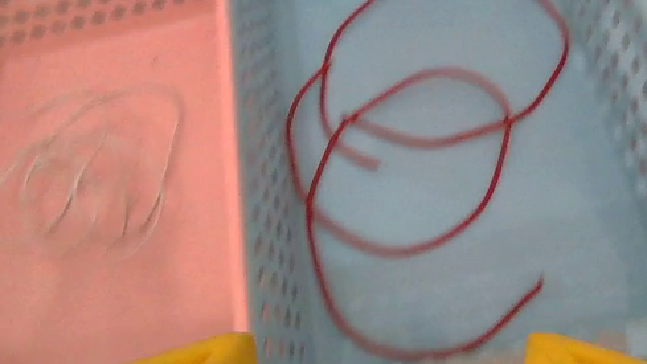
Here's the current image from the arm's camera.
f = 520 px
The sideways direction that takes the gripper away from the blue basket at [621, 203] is left.
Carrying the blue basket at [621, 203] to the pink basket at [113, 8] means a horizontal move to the left in the frame.
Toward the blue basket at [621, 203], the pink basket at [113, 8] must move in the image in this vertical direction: down.
